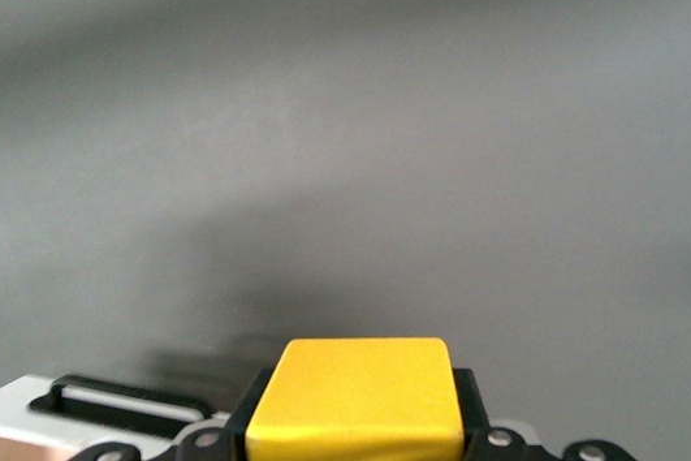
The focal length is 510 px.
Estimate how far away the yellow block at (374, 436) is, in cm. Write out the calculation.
Actual size ≈ 4.6 cm
Edges: (246, 436), (462, 436)
Size in the image = 462 - 246 = 216 px
Distance = focal length × actual size / size in the image = 510 × 4.6 / 216 = 10.9 cm
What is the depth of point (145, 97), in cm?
54.5
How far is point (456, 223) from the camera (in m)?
0.516
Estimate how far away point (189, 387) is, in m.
0.605
